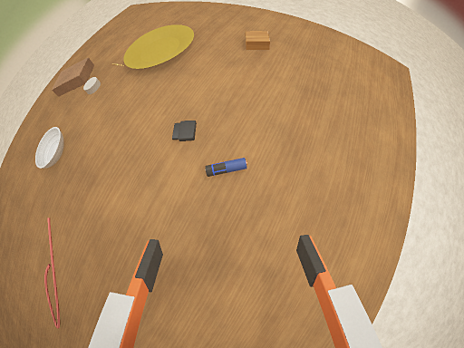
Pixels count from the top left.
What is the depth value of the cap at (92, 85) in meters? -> 0.318
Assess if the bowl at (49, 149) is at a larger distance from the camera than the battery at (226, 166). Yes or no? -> Yes
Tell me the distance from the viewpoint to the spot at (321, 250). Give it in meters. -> 0.211
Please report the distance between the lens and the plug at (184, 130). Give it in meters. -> 0.266
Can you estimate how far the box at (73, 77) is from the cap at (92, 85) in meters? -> 0.078
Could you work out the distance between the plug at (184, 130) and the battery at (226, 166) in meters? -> 0.083
